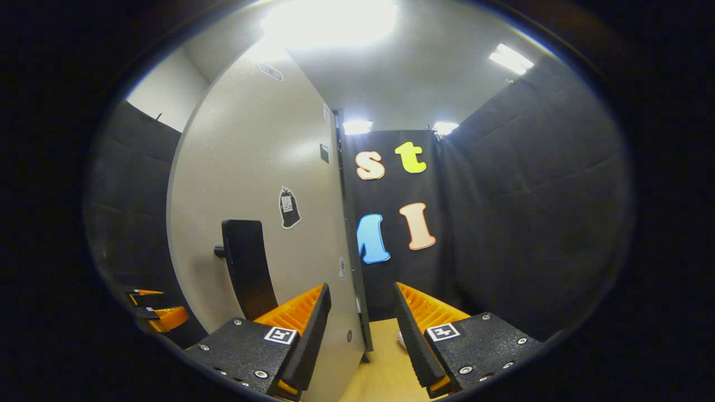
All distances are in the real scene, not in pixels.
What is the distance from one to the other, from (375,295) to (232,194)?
2.849 ft

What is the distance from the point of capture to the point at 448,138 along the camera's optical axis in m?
1.012

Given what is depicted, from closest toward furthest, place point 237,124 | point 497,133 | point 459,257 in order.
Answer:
point 237,124, point 497,133, point 459,257

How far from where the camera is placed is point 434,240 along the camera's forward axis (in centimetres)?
90.5

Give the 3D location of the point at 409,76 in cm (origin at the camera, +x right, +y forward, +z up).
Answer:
(52.5, 132.2, 150.8)

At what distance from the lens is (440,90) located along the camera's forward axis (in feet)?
4.590

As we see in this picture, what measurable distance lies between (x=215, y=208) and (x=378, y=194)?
0.952 metres

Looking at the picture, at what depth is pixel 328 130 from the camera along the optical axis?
38.3cm

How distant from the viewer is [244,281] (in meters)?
0.090

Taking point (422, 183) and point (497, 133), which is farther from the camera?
point (422, 183)

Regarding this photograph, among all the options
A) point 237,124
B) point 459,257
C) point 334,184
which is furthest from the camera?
point 459,257

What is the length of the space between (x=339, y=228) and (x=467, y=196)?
0.815m

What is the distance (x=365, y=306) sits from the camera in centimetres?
36.4

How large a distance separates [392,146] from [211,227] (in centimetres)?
122.2

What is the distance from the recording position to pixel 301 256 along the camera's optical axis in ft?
0.676

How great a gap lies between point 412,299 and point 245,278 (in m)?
0.118

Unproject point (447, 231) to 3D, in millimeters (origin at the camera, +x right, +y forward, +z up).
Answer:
(510, 917, -170)

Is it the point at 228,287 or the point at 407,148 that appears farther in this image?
the point at 407,148

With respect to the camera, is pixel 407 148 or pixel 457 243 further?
pixel 407 148

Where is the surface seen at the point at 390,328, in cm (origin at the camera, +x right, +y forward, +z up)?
(13.9, 58.2, -59.6)

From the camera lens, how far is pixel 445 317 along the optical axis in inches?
3.04

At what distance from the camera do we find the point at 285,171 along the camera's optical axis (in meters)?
0.208

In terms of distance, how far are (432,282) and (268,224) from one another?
0.929 metres
